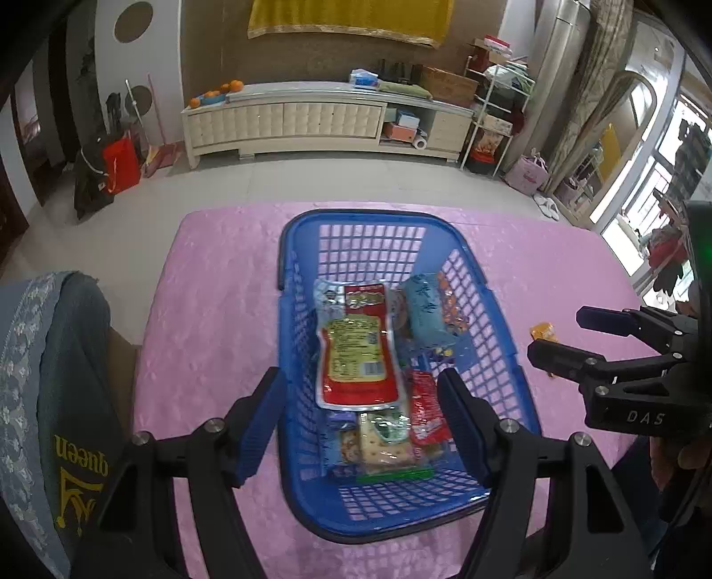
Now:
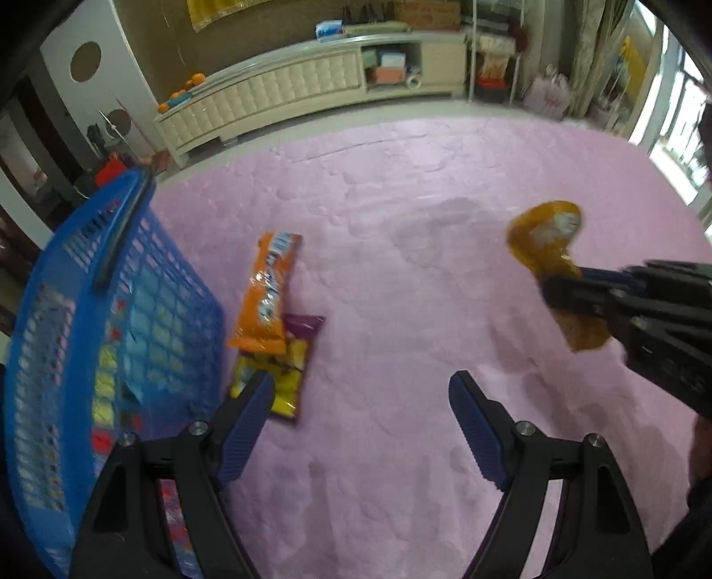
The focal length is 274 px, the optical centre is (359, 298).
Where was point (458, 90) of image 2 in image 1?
[453, 157]
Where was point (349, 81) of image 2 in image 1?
[369, 131]
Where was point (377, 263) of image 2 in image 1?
hidden
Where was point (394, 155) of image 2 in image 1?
[476, 236]
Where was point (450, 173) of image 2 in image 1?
[504, 253]
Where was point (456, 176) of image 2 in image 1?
[507, 255]
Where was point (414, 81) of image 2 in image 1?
[421, 143]
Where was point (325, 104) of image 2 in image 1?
[342, 146]
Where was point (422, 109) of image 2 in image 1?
[423, 170]
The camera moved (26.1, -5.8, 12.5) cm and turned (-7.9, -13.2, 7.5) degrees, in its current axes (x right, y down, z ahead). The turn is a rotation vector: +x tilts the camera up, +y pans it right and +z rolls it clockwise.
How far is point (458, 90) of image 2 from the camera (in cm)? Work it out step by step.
Same point in image 1: (453, 157)
Lens distortion: too large to triangulate
Estimated depth ~ 115.5 cm
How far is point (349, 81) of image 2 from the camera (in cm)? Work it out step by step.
Same point in image 1: (369, 131)
Lens distortion: too large to triangulate
Estimated depth ~ 106.5 cm
